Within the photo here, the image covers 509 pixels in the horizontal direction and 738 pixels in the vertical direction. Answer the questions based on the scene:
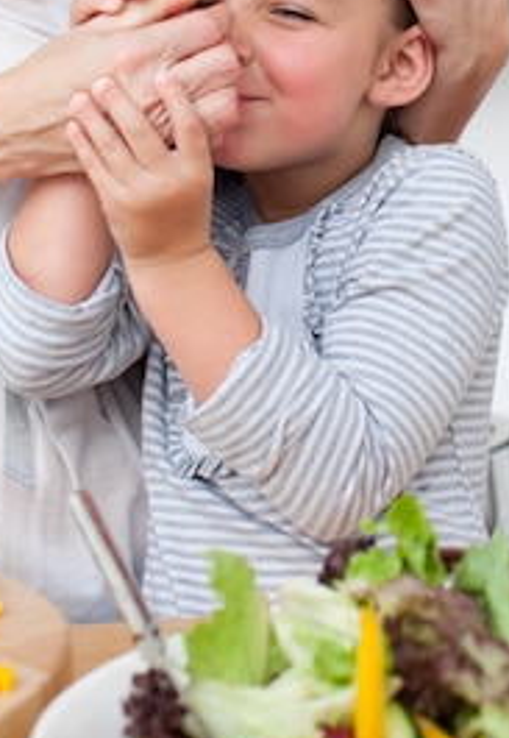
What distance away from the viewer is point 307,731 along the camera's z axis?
0.76m

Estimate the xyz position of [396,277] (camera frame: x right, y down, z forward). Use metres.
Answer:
(0.09, -0.06, 1.30)

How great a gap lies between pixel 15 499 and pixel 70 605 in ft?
0.29

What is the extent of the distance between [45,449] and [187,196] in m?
0.29

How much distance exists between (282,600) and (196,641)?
62 mm

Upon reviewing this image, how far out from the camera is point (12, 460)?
4.75 ft

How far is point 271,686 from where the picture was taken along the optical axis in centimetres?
79

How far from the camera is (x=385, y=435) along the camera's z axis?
4.09 feet

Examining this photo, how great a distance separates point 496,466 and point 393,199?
53.7 inches

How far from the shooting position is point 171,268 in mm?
1247

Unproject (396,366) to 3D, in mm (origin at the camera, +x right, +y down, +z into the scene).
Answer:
(90, -2, 1258)

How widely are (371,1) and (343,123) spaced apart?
0.09 m

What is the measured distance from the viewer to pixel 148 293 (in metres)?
1.25

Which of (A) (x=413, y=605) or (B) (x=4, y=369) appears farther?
(B) (x=4, y=369)

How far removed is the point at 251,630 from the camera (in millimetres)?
819

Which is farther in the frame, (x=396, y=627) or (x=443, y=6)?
(x=443, y=6)

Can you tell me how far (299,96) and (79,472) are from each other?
327 mm

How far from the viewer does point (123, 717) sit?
0.82 m

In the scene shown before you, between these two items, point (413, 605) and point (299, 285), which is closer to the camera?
point (413, 605)

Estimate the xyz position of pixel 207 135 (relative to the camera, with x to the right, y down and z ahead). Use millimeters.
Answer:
(-31, -154, 1288)

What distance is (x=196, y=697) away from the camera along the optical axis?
2.53ft
